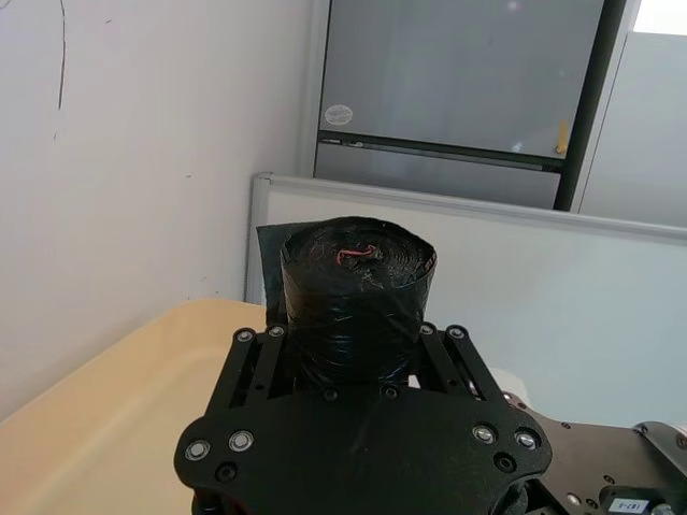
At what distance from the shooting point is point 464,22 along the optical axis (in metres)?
1.01

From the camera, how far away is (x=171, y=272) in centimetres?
60.6

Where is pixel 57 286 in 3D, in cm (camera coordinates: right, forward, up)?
(-27.5, 40.6, -2.8)

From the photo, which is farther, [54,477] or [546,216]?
[546,216]

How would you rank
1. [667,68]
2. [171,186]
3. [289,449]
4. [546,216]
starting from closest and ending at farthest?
[289,449] < [171,186] < [546,216] < [667,68]

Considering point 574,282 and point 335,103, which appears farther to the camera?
point 335,103

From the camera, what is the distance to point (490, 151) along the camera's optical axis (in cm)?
108.8

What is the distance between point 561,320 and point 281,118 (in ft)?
2.34

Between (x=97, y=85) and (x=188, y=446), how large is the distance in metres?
0.40

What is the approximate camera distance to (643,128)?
99.6 centimetres

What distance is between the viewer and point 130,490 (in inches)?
15.32

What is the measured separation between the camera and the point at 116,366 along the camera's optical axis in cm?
45.6

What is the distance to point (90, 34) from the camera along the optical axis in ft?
1.25

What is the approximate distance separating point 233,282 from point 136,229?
0.35 metres

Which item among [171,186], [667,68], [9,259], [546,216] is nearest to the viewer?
[9,259]

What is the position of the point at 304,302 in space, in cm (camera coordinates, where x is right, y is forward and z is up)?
(-1.3, 14.2, -1.5)

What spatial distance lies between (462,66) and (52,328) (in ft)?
3.32

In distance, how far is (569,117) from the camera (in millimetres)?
1046

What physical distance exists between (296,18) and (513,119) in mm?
581

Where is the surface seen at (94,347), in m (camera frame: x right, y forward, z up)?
(-0.281, 0.477, -0.102)

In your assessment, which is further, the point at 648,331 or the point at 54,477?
the point at 648,331

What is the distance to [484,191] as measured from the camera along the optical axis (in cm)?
110.9

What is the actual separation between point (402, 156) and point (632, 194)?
579 mm
